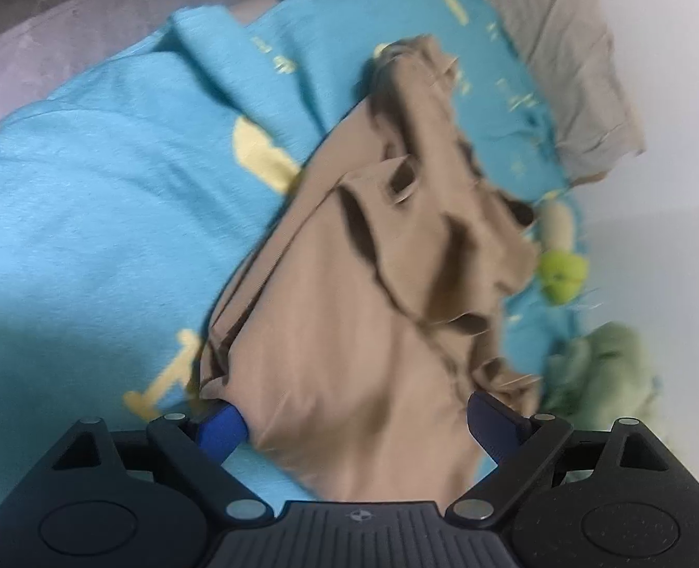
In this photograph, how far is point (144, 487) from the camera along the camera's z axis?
5.9cm

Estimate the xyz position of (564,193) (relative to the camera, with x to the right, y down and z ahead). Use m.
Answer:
(0.571, -0.249, 0.916)

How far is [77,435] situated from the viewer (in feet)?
0.24

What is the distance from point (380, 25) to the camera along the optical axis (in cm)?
35.6

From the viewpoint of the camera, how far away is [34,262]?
120mm

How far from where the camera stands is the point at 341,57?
0.29 metres

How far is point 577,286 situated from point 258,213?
0.63m

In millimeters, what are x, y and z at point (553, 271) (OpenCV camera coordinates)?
(360, -25, 625)

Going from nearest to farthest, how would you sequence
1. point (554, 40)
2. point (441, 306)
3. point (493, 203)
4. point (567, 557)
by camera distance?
point (567, 557), point (441, 306), point (493, 203), point (554, 40)

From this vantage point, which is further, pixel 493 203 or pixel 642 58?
pixel 642 58

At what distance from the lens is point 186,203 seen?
17.5 cm

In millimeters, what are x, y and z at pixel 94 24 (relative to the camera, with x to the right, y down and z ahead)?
(-480, -494, 490)

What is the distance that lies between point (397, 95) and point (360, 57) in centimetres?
8.8

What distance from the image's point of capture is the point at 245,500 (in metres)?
0.06

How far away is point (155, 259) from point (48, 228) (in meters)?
0.05

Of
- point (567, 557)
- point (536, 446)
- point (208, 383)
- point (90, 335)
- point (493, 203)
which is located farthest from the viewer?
point (493, 203)

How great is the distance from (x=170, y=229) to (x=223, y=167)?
1.83 inches

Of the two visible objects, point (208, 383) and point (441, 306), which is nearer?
point (208, 383)

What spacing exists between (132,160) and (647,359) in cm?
69.7

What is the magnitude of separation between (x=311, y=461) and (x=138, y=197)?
0.15 m

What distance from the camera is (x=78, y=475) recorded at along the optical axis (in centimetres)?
5.7

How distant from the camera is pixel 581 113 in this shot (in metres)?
0.89

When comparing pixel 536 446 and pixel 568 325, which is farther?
pixel 568 325
